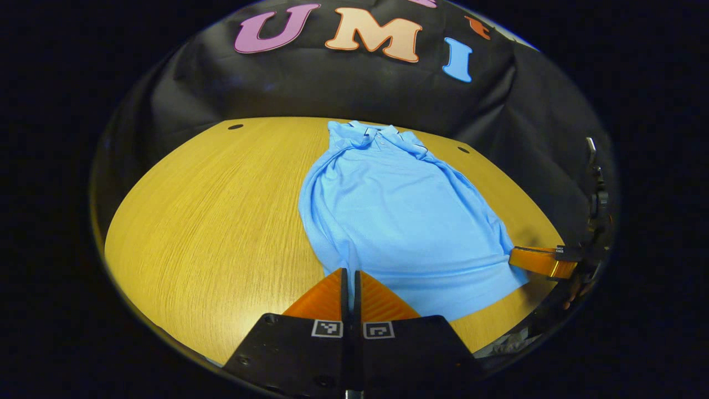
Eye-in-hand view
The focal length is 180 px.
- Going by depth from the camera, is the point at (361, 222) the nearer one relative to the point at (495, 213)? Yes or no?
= yes
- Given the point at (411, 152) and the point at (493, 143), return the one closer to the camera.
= point at (411, 152)
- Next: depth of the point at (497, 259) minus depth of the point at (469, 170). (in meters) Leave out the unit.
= -0.228
